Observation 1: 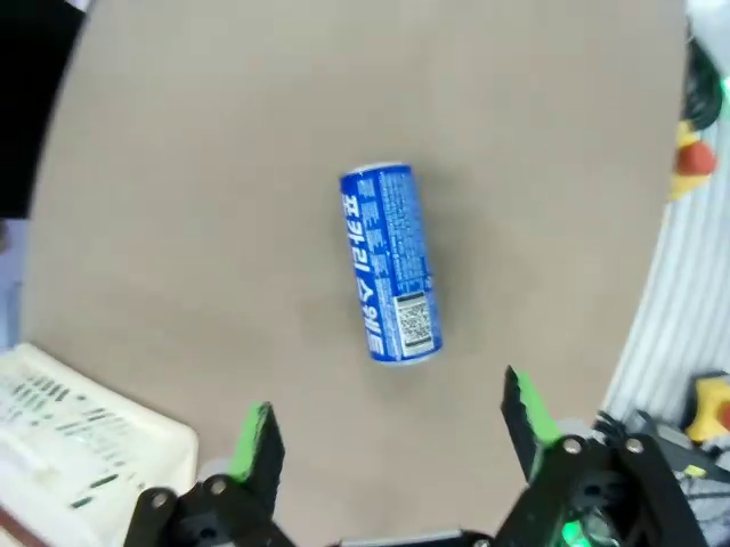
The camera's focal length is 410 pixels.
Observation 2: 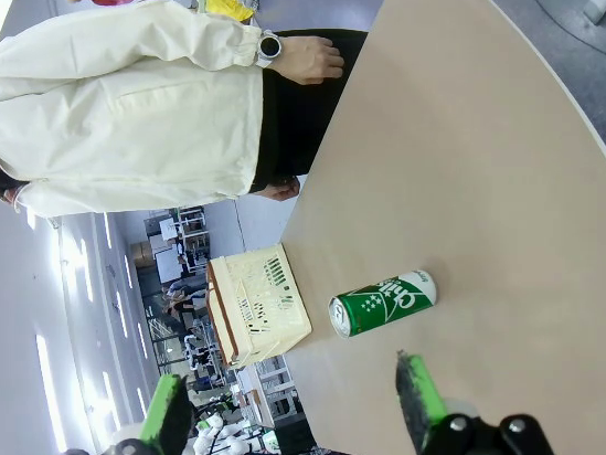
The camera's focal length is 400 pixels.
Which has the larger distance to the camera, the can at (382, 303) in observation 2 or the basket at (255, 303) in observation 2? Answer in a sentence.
Of the can at (382, 303) in observation 2 and the basket at (255, 303) in observation 2, the camera is farther from the basket.
